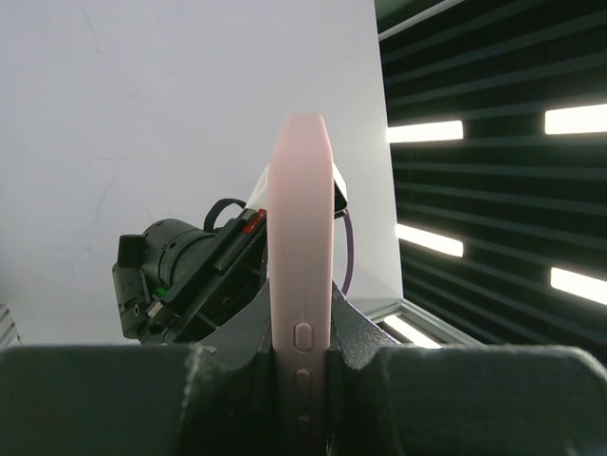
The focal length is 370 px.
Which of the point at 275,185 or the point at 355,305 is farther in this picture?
the point at 355,305

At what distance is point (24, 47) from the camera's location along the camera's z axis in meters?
0.677

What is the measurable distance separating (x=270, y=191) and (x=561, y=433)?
57mm

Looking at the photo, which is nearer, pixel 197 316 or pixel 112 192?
pixel 197 316

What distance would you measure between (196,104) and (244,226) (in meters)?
0.633

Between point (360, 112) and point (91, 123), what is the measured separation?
600mm

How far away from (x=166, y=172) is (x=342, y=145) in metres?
0.419

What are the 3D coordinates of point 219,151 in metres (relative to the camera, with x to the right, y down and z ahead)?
(-0.191, -0.182, 0.822)

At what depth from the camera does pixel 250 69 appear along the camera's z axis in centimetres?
81.8

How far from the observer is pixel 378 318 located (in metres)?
1.039

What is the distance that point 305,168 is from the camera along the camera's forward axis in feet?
0.236

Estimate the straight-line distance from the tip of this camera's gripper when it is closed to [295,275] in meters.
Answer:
0.076

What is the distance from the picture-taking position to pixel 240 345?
7.8 cm

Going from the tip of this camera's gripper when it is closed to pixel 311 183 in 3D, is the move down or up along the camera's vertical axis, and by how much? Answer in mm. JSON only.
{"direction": "up", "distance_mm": 27}

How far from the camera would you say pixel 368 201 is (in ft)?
3.183

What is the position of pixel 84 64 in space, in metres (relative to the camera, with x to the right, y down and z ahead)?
(-0.428, -0.328, 0.712)

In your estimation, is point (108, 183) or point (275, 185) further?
point (108, 183)

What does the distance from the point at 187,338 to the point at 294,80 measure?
0.761 m

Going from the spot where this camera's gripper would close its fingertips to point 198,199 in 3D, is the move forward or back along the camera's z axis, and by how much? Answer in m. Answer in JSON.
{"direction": "forward", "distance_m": 0.673}

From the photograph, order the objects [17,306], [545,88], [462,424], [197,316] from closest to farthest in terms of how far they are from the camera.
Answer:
[462,424] < [197,316] < [17,306] < [545,88]

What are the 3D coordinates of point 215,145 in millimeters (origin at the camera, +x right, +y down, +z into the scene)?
(-199, -193, 818)

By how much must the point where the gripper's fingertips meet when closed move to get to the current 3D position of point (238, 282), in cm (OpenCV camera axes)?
(-4.1, 1.4, 8.6)

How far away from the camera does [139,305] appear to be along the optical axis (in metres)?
0.318

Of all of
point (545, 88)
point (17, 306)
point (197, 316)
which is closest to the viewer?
point (197, 316)

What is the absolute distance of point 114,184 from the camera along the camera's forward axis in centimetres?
76.2

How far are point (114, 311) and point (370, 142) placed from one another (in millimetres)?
717

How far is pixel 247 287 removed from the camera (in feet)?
0.789
